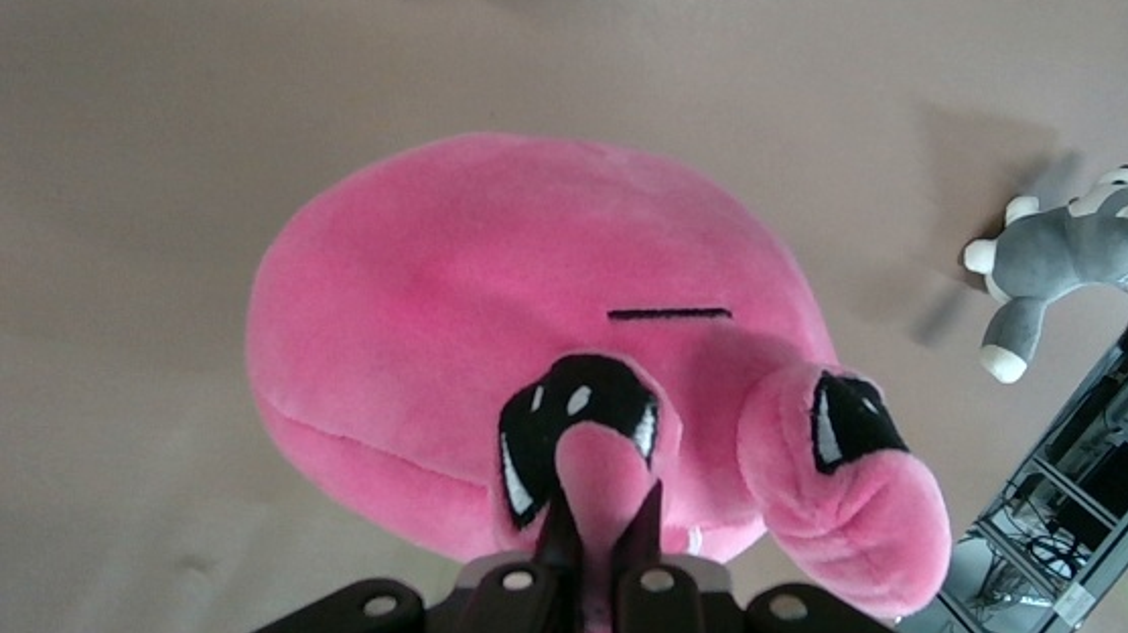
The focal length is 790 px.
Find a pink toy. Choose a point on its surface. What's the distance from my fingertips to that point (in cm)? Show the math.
Where the fingertips would meet: at (606, 551), depth ~ 16.4 cm
Pink toy: at (508, 327), depth ~ 19.0 cm
Ahead = object depth - fingertip depth = 19.0 - 16.4 = 2.6 cm
Right of the fingertips ~ -2.5 cm
Down from the fingertips ~ -4.4 cm
Distance = sqrt(ahead**2 + right**2 + down**2) = sqrt(2.6**2 + (-2.5)**2 + (-4.4)**2) = 5.7 cm
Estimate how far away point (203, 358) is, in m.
0.582
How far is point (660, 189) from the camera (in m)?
0.210
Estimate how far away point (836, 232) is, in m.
0.807
